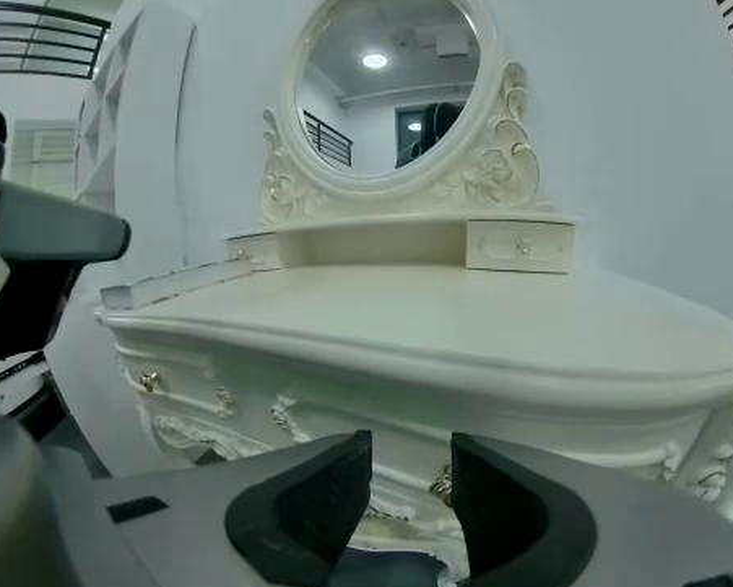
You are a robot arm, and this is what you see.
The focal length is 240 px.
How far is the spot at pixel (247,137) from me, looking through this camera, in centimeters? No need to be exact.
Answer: Roughly 65cm.
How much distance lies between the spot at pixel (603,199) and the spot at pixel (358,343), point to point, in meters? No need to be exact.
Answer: Roughly 0.57m.
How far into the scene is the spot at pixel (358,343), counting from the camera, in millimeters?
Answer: Roughly 129mm.
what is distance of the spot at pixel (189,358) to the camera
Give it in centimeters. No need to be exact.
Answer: Roughly 25cm.
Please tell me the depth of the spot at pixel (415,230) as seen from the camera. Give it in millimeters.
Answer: Roughly 447mm.
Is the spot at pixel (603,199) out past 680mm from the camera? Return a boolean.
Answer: False
